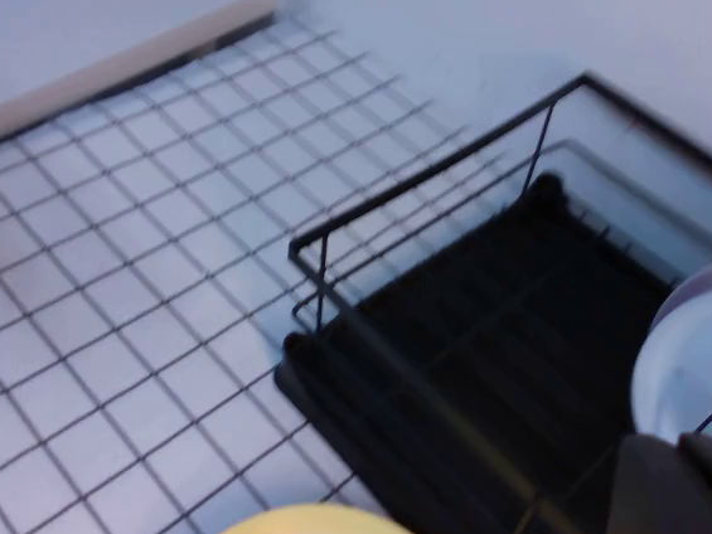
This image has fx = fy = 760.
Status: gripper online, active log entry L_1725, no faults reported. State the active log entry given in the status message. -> L_1725
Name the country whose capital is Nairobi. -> Kenya
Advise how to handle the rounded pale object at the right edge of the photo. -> Grip it gently by the rim
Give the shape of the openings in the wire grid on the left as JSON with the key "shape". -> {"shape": "square"}
Measure how far the spot at [474, 333] and point [397, 291] are from each other. Answer in centimeters. -> 6.7 centimetres.
What's the extra depth of point [426, 246] beyond point [42, 352], in centimeters? -> 9.7 centimetres.
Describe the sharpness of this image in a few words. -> Soft and somewhat blurry
Point [328, 135] is it farther from camera than the spot at [474, 333]? -> Yes.
